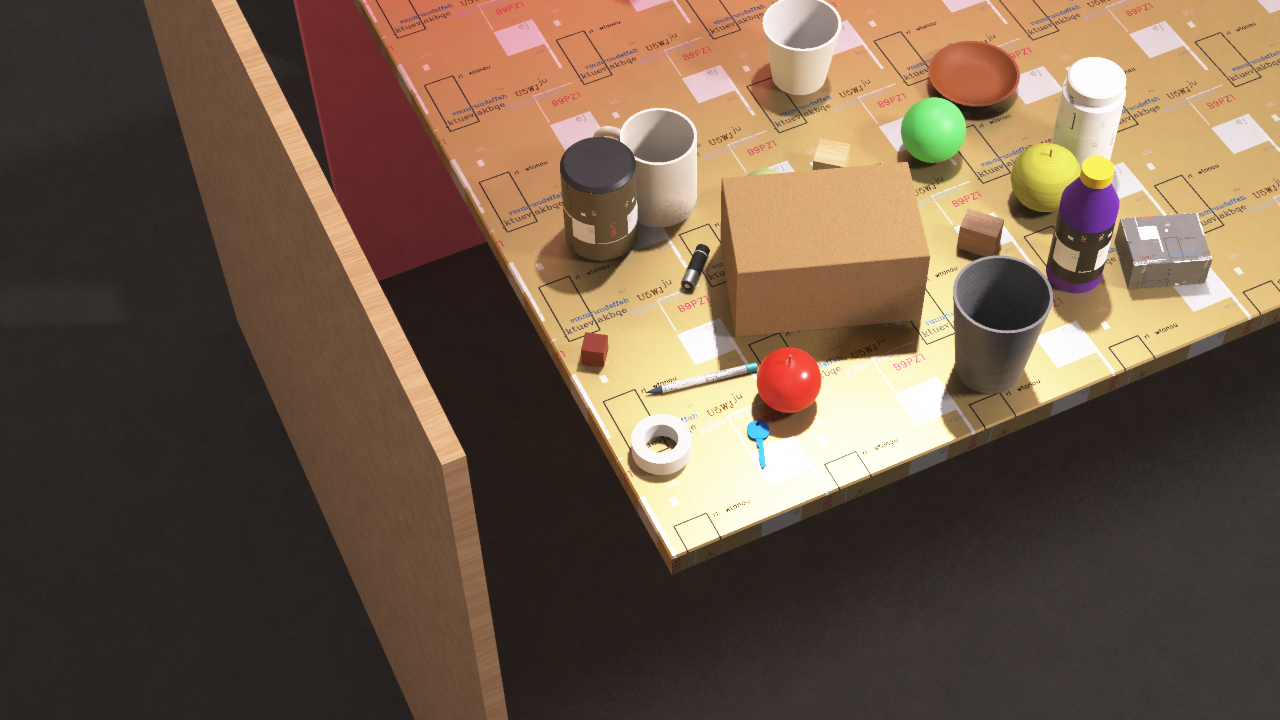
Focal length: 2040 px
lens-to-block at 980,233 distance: 2.02 metres
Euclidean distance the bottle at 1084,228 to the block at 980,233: 0.12 metres
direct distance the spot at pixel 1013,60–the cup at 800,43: 0.23 metres
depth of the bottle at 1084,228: 1.94 metres
